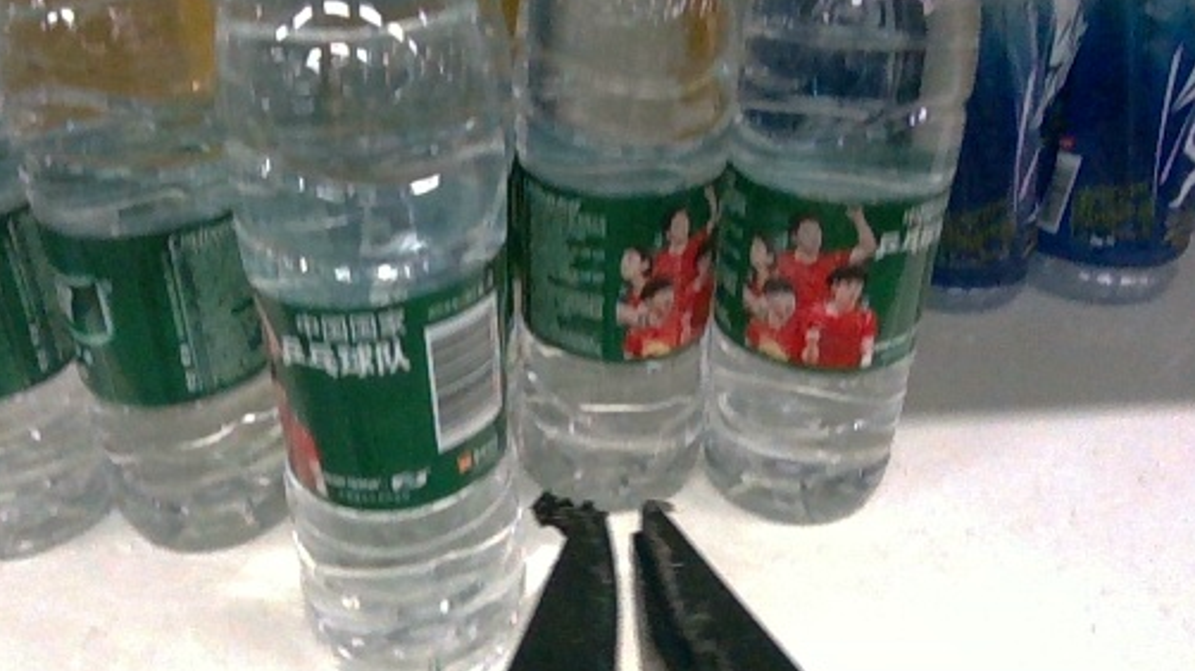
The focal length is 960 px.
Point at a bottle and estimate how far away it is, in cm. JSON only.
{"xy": [862, 24], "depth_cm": 23.8}
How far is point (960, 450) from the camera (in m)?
0.344
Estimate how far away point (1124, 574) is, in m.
0.291
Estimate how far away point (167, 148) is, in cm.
23.8
